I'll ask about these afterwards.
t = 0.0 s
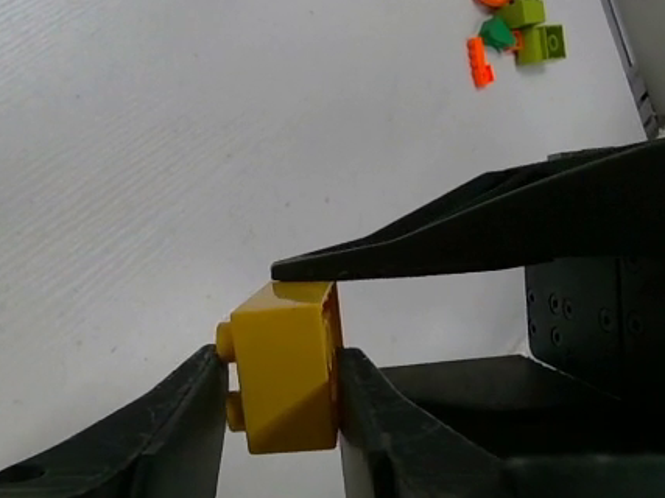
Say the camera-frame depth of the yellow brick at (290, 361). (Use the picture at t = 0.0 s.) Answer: 12.4 cm
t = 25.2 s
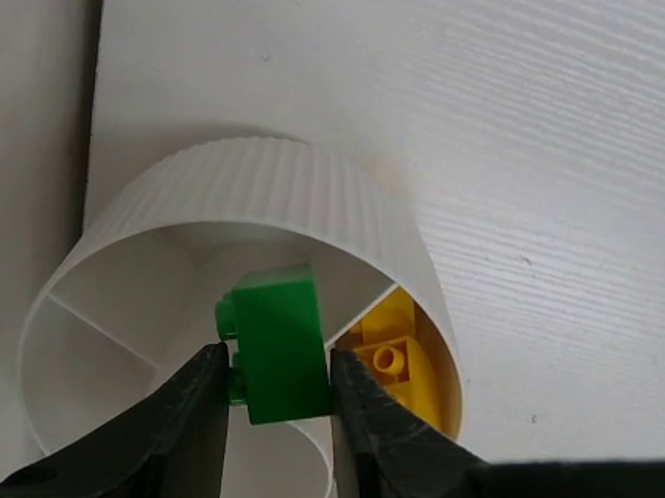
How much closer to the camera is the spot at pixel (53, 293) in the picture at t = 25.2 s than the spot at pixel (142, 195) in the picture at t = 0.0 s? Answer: 18.1 cm
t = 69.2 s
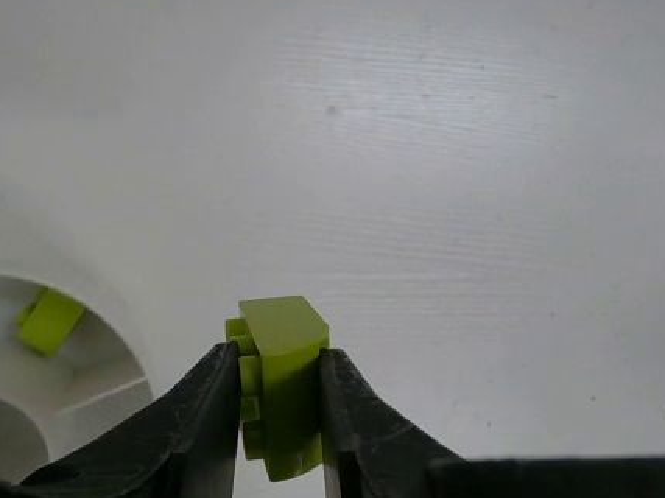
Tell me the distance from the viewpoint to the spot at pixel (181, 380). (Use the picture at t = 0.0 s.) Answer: 11.5 cm
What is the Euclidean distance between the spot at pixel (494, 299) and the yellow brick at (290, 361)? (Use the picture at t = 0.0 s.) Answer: 46.2 cm
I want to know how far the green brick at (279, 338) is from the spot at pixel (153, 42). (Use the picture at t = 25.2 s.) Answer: 14.7 cm
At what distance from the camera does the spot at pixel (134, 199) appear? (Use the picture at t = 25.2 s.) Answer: 19.2 cm
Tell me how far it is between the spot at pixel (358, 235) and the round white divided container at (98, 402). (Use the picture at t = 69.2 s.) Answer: 18.8 cm
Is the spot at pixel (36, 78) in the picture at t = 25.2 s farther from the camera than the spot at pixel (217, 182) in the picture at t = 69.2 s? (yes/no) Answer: no
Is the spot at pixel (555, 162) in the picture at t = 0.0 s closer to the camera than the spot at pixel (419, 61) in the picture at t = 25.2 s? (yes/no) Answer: yes
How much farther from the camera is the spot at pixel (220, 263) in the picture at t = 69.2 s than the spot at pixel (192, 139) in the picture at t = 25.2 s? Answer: 11.2 cm
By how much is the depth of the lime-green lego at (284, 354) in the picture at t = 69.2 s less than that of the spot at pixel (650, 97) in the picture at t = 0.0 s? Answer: 65.6 cm
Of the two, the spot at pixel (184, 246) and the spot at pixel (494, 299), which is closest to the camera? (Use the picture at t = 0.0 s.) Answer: the spot at pixel (184, 246)
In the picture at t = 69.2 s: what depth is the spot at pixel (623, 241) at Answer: 44.3 cm
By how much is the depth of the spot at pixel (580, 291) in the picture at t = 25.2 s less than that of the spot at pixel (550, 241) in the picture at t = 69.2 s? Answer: 14.2 cm
